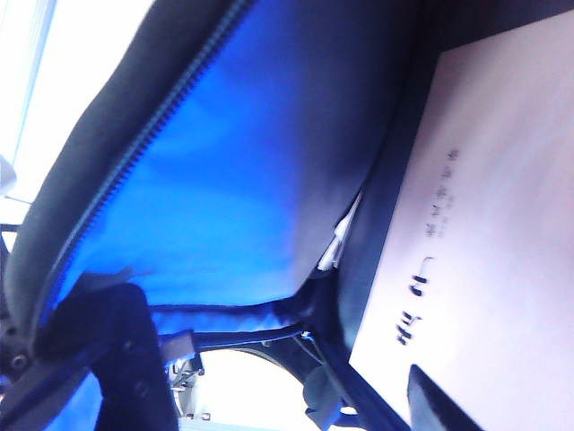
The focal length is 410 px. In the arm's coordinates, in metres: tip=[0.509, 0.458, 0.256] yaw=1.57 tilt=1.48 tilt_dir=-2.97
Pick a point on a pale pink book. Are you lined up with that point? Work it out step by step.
Pale pink book: at (485, 224)
Spot straight below the gripper: (412, 414)
Gap right in the picture: about 0.007 m
Gap up in the picture: about 0.095 m
Picture right, in the arm's axes = (cos(yaw), sin(yaw)) = (cos(1.57), sin(1.57)) = (0.001, 1.000)
Picture up, in the arm's axes = (-sin(yaw), cos(yaw)) = (-1.000, 0.001)
Move = gap right * picture right + gap up * picture up = 0.007 * (0.001, 1.000) + 0.095 * (-1.000, 0.001) = (-0.095, 0.007) m
Target = tip + move = (0.509, 0.458) + (-0.095, 0.007) = (0.414, 0.465) m
Length of the move = sqrt((-0.095)^2 + 0.007^2) = 0.095 m
Lined up (within 0.02 m)? 0.095 >= 0.02, so no
